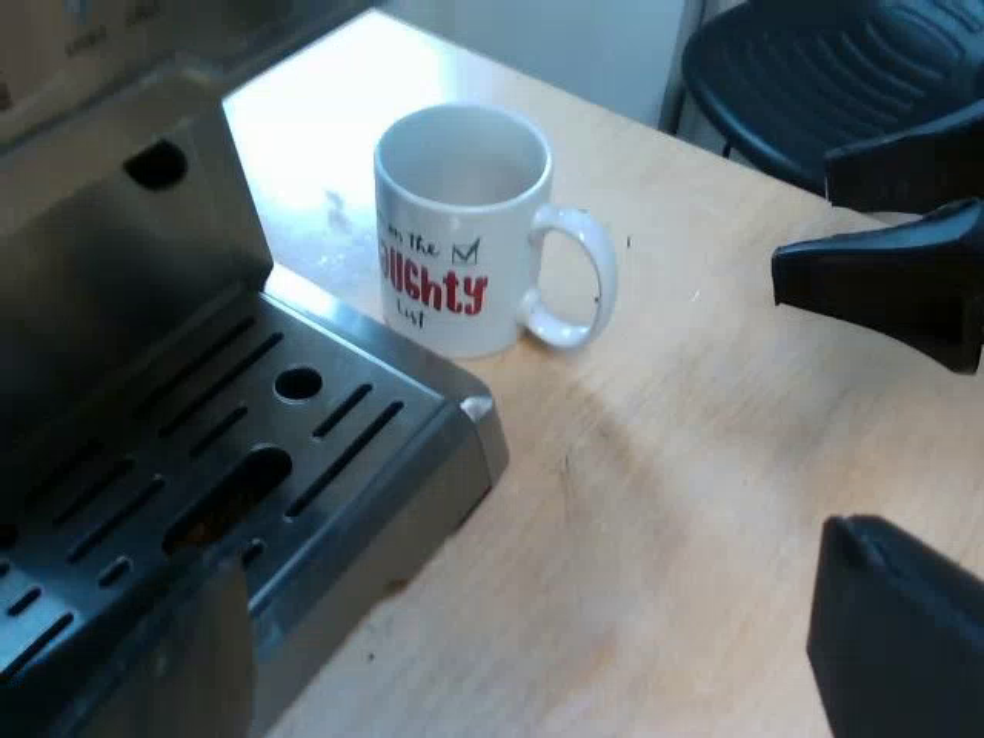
Please compare the white mug and the dark chair and say which is nearer to the camera.
=> That's the white mug.
need width of the white mug
Measure in cm.
=> I'd estimate 9.9 cm.
